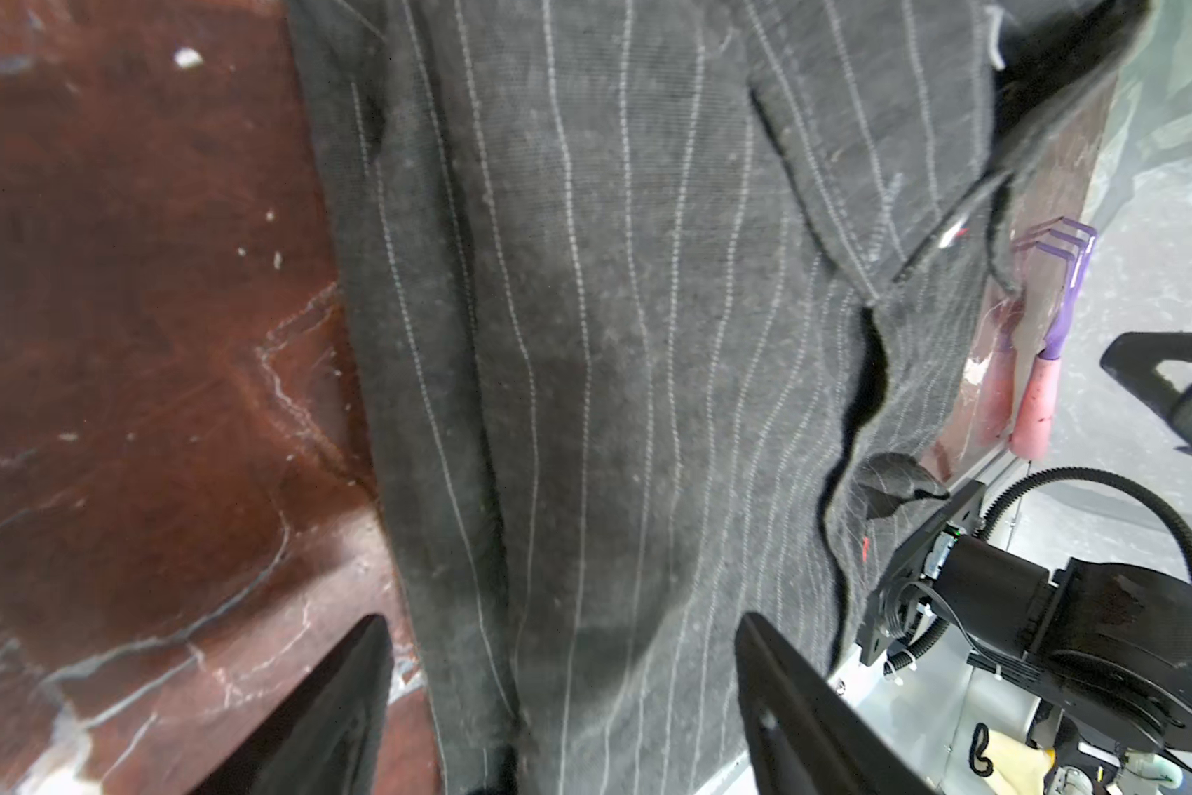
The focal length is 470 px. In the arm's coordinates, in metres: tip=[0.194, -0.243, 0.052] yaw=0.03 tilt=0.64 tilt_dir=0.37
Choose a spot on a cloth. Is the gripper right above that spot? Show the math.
Cloth: pixel (657, 165)
Going straight down, the gripper lands at: (486, 559)
Offset right in the picture: about 0.020 m
Offset up in the picture: about 0.085 m
Picture right, in the arm's axes = (cos(yaw), sin(yaw)) = (cos(0.03), sin(0.03)) = (1.000, 0.030)
Picture up, in the arm's axes = (-sin(yaw), cos(yaw)) = (-0.030, 1.000)
Move = offset right * picture right + offset up * picture up = 0.020 * (1.000, 0.030) + 0.085 * (-0.030, 1.000) = (0.017, 0.086) m
Target = tip + move = (0.194, -0.243) + (0.017, 0.086) = (0.211, -0.157) m
Distance to move = sqrt(0.017^2 + 0.086^2) = 0.088 m
Lined up (within 0.02 m)? 0.088 >= 0.02, so no
